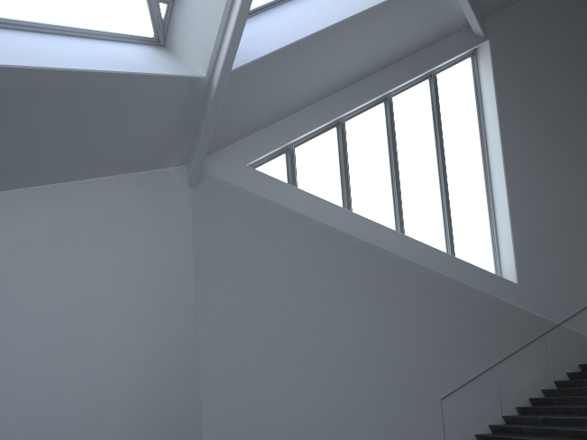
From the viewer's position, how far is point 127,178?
13.6 m

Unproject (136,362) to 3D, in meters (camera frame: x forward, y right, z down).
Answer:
(12.87, -2.57, 2.33)

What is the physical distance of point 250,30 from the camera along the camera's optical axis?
15.1m

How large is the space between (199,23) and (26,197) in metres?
4.33

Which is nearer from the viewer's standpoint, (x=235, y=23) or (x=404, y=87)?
(x=235, y=23)

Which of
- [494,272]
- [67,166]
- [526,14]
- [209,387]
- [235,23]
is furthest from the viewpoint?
[526,14]

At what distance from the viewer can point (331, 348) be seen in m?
16.0

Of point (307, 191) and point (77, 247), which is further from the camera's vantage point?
point (307, 191)

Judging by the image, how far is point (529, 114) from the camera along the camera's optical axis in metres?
19.6

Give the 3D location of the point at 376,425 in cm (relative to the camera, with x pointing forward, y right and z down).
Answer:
(1601, 166, 411)

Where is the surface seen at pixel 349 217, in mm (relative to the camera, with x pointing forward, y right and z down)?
(16851, 1157, -41)

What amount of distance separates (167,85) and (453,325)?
829 centimetres

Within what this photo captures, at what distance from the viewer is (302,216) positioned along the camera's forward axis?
16390 millimetres

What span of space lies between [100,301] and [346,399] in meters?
5.92

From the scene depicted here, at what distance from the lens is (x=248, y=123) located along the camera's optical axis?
16.0 m

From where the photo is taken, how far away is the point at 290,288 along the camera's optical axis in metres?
15.9

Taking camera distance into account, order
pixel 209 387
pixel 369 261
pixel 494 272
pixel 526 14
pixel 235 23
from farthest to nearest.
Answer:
pixel 526 14, pixel 494 272, pixel 369 261, pixel 209 387, pixel 235 23

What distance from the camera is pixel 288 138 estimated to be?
16681mm

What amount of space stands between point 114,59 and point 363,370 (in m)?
8.04

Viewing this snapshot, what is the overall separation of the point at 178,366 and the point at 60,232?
148 inches

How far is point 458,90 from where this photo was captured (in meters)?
19.6

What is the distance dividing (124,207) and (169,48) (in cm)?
300

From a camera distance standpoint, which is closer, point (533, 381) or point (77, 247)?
point (77, 247)
